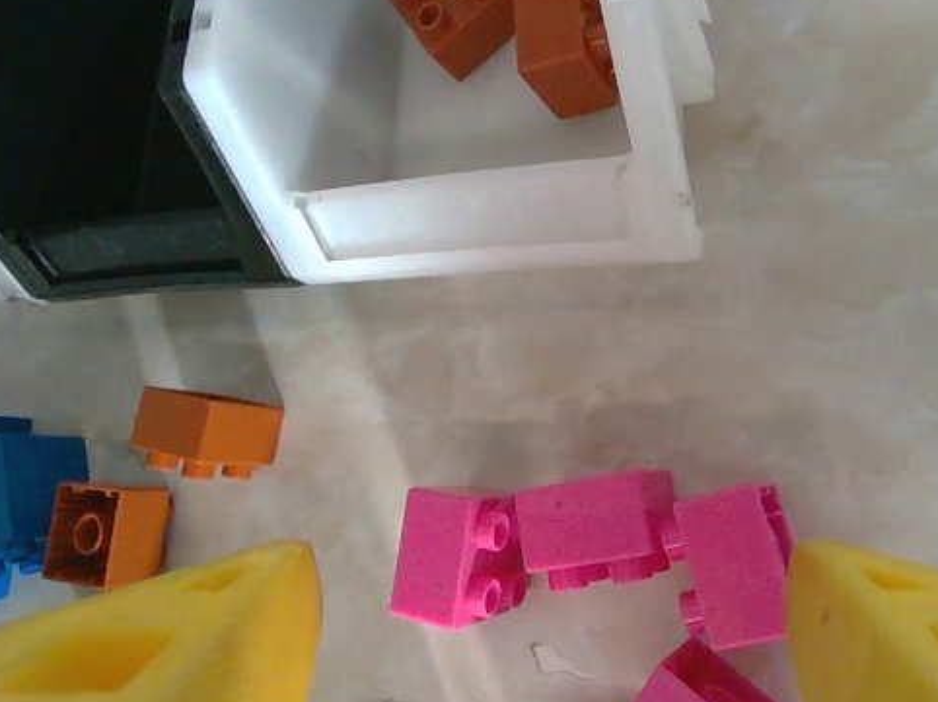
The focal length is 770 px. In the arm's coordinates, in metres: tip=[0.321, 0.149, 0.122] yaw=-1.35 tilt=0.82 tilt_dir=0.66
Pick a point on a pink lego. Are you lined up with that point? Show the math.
Pink lego: at (460, 574)
Where the gripper would land if it went straight down: (707, 547)
Error right in the picture ≈ -0.061 m
Error up in the picture ≈ -0.007 m
Picture right, in the arm's axes = (cos(yaw), sin(yaw)) = (cos(-1.35), sin(-1.35)) = (0.219, -0.976)
Picture up, in the arm's axes = (-sin(yaw), cos(yaw)) = (0.976, 0.219)
Move = error right × picture right + error up × picture up = -0.061 × (0.219, -0.976) + (-0.007) × (0.976, 0.219) = (-0.020, 0.058) m
Goal = tip + move = (0.321, 0.149) + (-0.020, 0.058) = (0.301, 0.207) m
Length of the move = √((-0.020)² + 0.058²) = 0.061 m
Lined up (within 0.02 m)? 0.061 ≥ 0.02, so no
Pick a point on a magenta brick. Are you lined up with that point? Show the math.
Magenta brick: at (590, 527)
Where the gripper would land if it went straight down: (707, 547)
Error right in the picture ≈ -0.027 m
Error up in the picture ≈ 0.004 m
Picture right, in the arm's axes = (cos(yaw), sin(yaw)) = (cos(-1.35), sin(-1.35)) = (0.219, -0.976)
Picture up, in the arm's axes = (-sin(yaw), cos(yaw)) = (0.976, 0.219)
Move = error right × picture right + error up × picture up = -0.027 × (0.219, -0.976) + 0.004 × (0.976, 0.219) = (-0.002, 0.027) m
Goal = tip + move = (0.321, 0.149) + (-0.002, 0.027) = (0.319, 0.176) m
Length of the move = √((-0.002)² + 0.027²) = 0.027 m
Lined up (within 0.02 m)? 0.027 ≥ 0.02, so no
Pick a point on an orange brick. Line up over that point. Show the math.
Orange brick: at (195, 430)
Where the gripper would land if it went straight down: (707, 547)
Error right in the picture ≈ -0.152 m
Error up in the picture ≈ 0.032 m
Picture right, in the arm's axes = (cos(yaw), sin(yaw)) = (cos(-1.35), sin(-1.35)) = (0.219, -0.976)
Picture up, in the arm's axes = (-sin(yaw), cos(yaw)) = (0.976, 0.219)
Move = error right × picture right + error up × picture up = -0.152 × (0.219, -0.976) + 0.032 × (0.976, 0.219) = (-0.002, 0.155) m
Goal = tip + move = (0.321, 0.149) + (-0.002, 0.155) = (0.319, 0.304) m
Length of the move = √((-0.002)² + 0.155²) = 0.155 m
Lined up before the move (within 0.02 m)? 0.155 ≥ 0.02, so no
